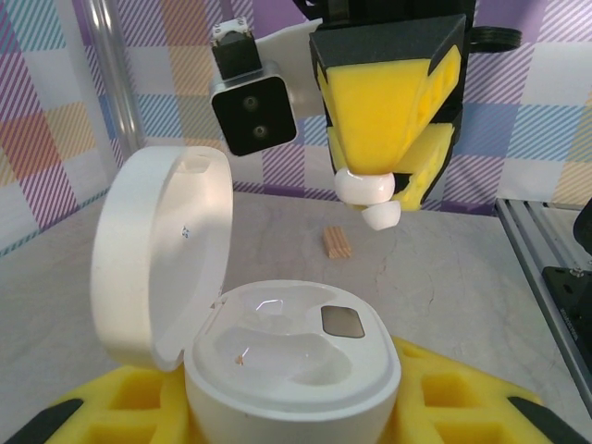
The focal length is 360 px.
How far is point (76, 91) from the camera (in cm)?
65.7
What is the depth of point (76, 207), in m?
0.680
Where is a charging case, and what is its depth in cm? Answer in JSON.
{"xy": [290, 361], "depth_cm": 6.0}
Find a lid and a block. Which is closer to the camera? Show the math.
Lid: pixel (144, 273), depth ≈ 4.7 cm
Block: pixel (338, 249), depth ≈ 49.6 cm
Comparison: 4.7 < 49.6
Answer: lid
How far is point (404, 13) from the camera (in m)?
0.150
